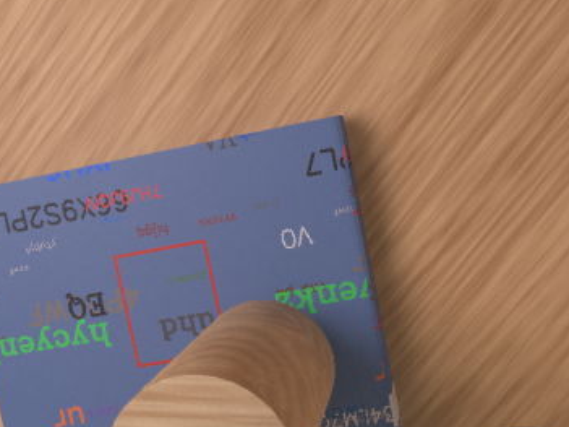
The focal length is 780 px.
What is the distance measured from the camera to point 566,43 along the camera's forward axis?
24.3 centimetres

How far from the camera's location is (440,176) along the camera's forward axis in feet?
0.83

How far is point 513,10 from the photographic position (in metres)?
0.24

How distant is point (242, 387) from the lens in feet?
0.57

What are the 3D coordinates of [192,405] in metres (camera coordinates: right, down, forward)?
(-0.021, 0.044, 0.177)

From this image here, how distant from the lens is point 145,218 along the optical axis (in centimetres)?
25.6

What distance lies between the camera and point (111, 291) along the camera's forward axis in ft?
0.85

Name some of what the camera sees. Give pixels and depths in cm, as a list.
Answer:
- book [145,289]: 25.8 cm

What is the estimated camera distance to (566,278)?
0.822ft

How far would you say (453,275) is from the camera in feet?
0.84
